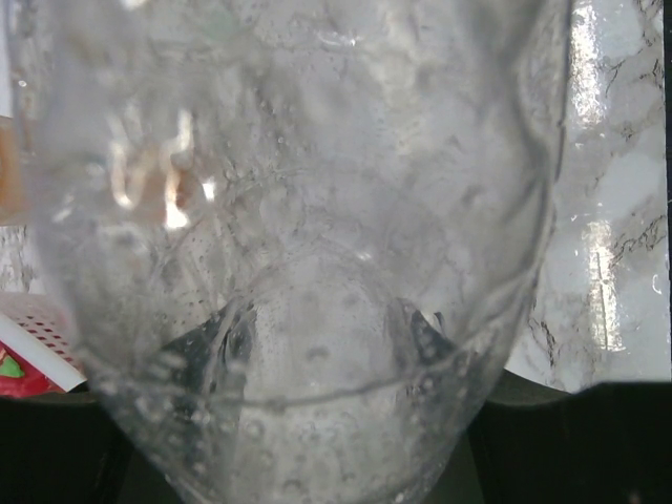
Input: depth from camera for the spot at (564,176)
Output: 10.2 in
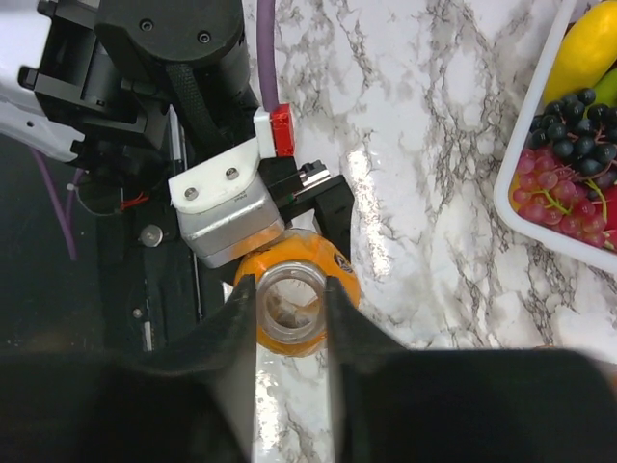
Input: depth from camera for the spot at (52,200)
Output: 20.3 in
